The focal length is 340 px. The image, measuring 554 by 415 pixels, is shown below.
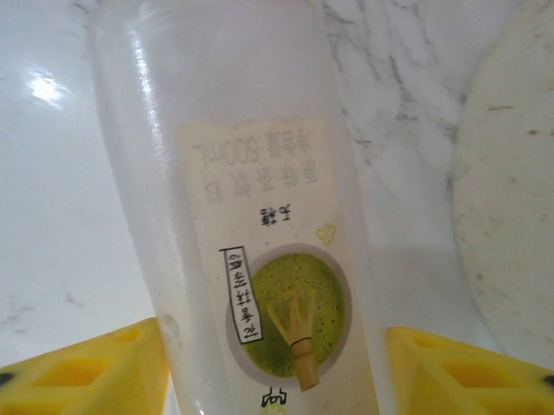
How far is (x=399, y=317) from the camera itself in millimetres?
140

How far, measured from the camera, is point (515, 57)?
0.114 meters

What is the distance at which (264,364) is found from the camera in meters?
0.076

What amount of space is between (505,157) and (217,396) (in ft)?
0.364

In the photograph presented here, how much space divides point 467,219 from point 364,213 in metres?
0.040

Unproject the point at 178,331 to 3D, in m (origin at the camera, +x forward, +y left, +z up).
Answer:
(0.074, 0.022, -0.027)

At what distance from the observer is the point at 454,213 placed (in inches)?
5.49

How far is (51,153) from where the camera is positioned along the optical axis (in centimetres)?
11.6

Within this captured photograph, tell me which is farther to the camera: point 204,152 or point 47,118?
point 47,118

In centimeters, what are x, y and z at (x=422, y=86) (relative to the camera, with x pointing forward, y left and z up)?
(13.9, -6.0, 5.1)

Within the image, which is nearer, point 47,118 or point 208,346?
point 208,346

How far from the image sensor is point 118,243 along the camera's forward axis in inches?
4.77

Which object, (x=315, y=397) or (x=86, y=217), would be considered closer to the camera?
(x=315, y=397)

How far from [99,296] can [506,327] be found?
0.153 meters

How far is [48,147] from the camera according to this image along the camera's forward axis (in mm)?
116

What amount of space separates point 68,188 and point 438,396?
0.406 feet

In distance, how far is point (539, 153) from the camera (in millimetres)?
97
